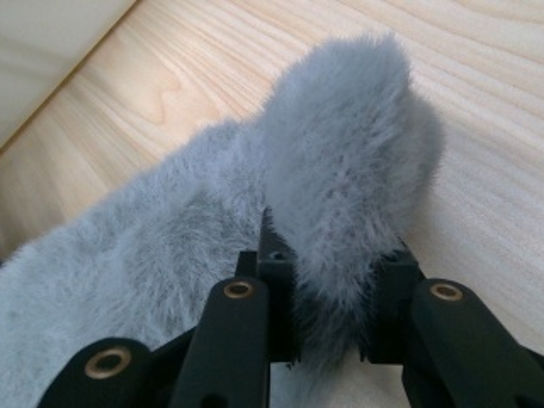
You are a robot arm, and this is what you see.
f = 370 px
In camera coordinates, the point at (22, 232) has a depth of 23 cm.
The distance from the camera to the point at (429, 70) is 16 cm.
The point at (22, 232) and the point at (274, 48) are 18 cm apart.
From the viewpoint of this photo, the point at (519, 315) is 11 cm away.
